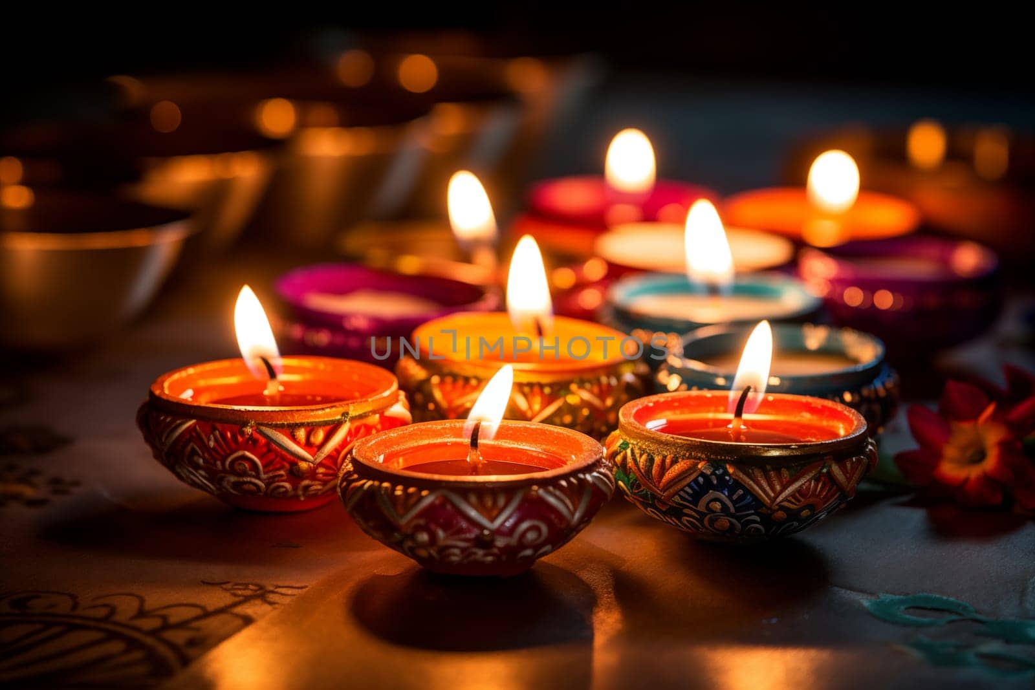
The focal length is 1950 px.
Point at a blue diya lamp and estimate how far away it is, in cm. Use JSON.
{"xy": [793, 365], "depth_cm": 58.9}
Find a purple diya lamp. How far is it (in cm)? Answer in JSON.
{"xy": [365, 307], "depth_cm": 64.1}
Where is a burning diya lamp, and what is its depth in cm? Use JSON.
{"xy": [265, 420], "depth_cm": 50.0}
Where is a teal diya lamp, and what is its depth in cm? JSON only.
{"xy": [740, 454], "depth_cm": 48.1}
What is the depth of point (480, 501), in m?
0.460
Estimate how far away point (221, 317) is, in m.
0.740
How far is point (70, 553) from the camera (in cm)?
49.9
